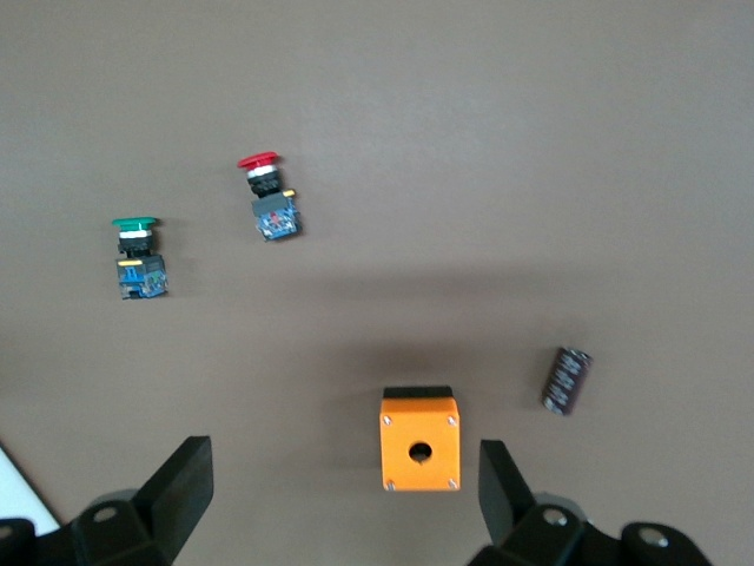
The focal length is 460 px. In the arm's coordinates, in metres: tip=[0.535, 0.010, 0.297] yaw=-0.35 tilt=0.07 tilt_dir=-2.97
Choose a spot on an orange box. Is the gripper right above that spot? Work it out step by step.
Orange box: at (420, 421)
Where the gripper would land: (385, 298)
Error right in the image ≈ 0.033 m
Error up in the image ≈ -0.104 m
Image right, in the arm's axes = (cos(yaw), sin(yaw)) = (cos(-0.35), sin(-0.35)) = (0.939, -0.343)
Image up, in the arm's axes = (-sin(yaw), cos(yaw)) = (0.343, 0.939)
Move = error right × image right + error up × image up = 0.033 × (0.939, -0.343) + (-0.104) × (0.343, 0.939) = (-0.005, -0.109) m
Target = tip + move = (0.535, 0.010) + (-0.005, -0.109) = (0.530, -0.099) m
Length of the move = √((-0.005)² + (-0.109)²) = 0.109 m
Lined up (within 0.02 m)? 0.109 ≥ 0.02, so no
